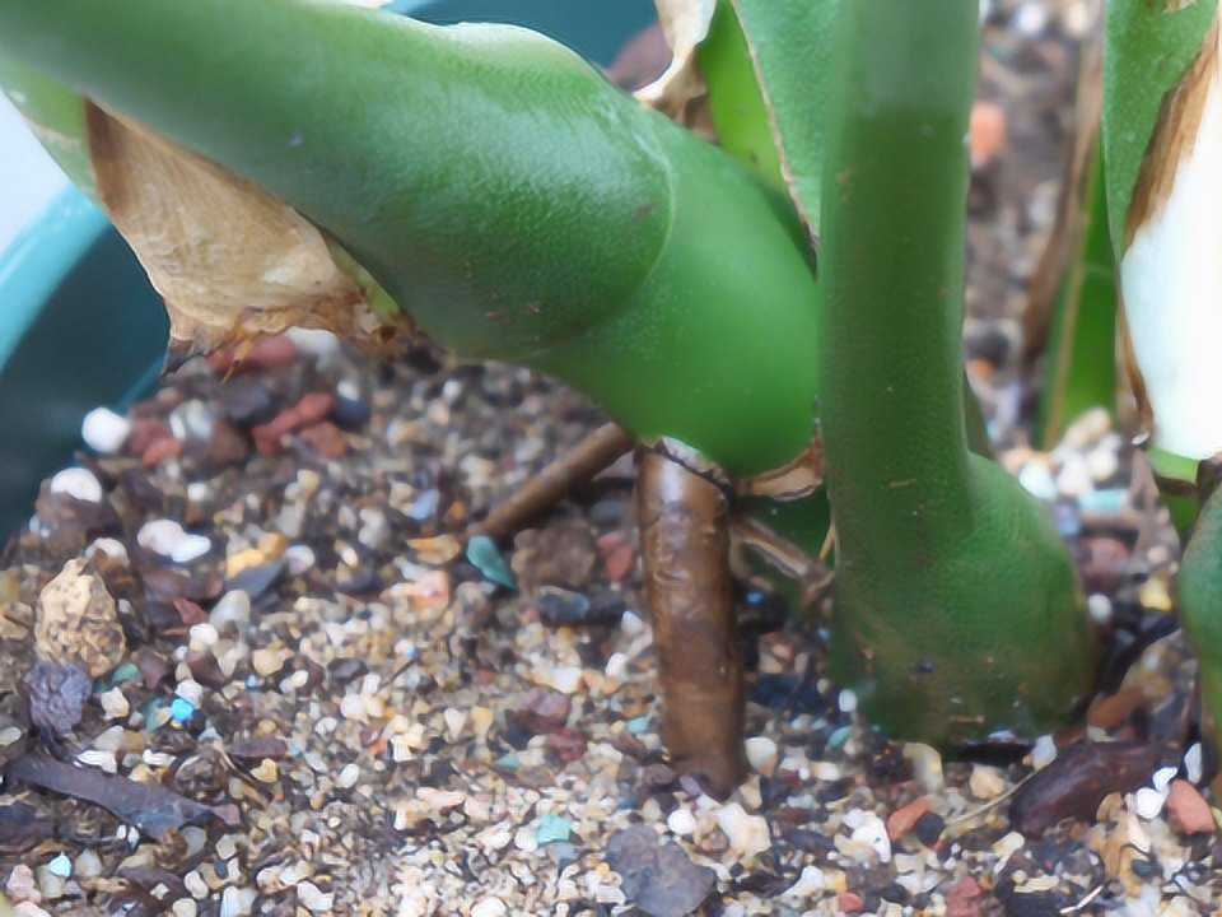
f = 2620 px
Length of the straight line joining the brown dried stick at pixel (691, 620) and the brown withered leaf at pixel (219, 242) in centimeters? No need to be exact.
7 centimeters
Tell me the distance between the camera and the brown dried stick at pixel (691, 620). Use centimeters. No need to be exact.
32 centimeters
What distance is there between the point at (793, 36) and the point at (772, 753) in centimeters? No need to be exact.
9 centimeters
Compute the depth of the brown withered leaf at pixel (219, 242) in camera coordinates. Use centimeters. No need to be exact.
30 centimeters
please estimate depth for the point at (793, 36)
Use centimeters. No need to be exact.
32 centimeters
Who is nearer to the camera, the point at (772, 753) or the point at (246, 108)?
the point at (246, 108)
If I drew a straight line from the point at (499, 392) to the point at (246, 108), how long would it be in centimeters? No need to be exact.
13 centimeters
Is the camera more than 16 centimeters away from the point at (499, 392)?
yes
